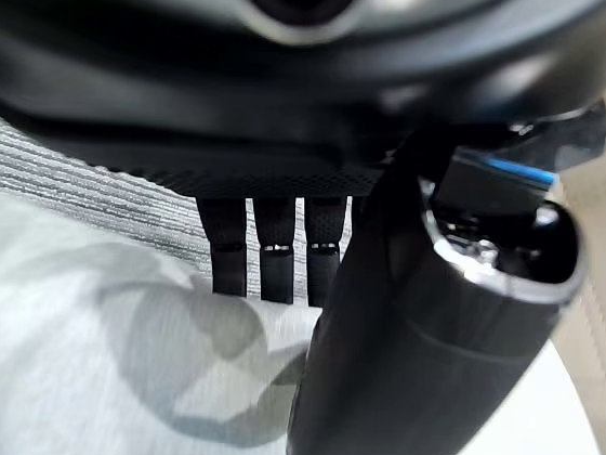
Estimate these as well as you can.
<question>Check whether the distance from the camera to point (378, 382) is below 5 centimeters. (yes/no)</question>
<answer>no</answer>
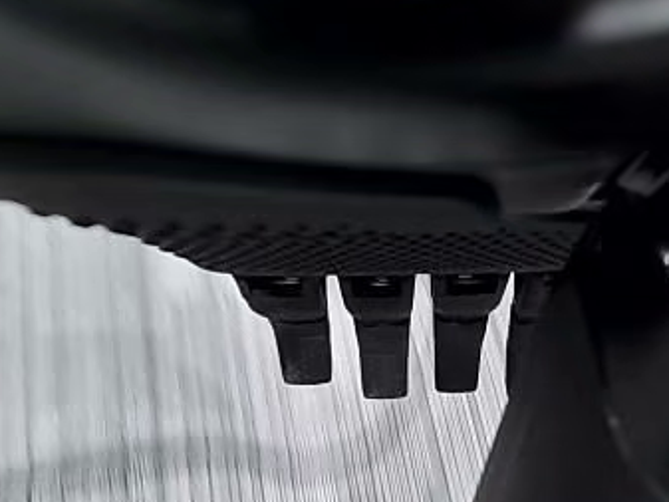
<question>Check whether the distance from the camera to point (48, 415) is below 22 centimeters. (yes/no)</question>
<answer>no</answer>
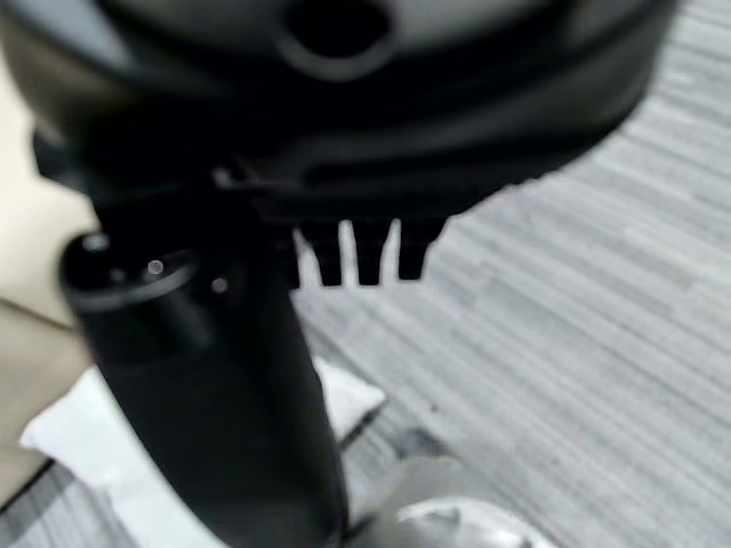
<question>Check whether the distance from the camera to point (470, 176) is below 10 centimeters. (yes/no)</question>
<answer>yes</answer>
